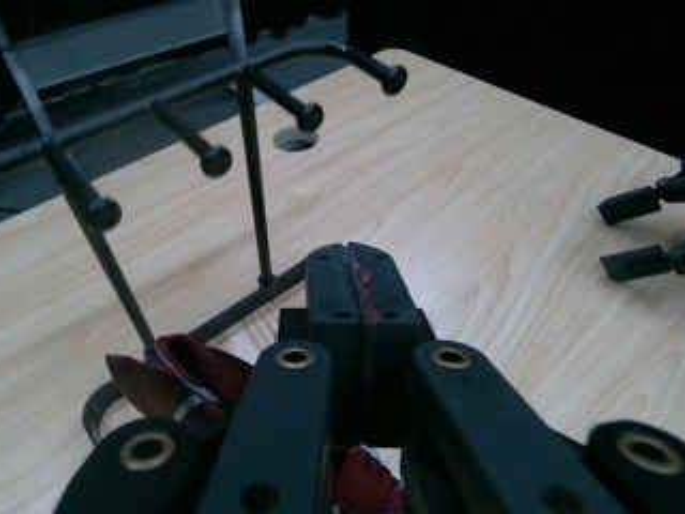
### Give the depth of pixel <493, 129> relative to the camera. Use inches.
In camera coordinates, pixel <493, 129> has a depth of 20.4in.

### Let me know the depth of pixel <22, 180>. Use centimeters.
Pixel <22, 180> has a depth from the camera of 139.9cm.

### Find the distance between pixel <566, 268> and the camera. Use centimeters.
Relative to the camera, pixel <566, 268> sits at a depth of 38.4cm.

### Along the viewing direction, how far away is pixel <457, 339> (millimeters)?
Seen from the camera, pixel <457, 339> lies at a depth of 335mm.

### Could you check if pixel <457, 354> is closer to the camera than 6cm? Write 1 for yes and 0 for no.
0

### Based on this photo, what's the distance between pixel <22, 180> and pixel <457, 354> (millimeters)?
From pixel <22, 180> to pixel <457, 354> it is 1711mm.

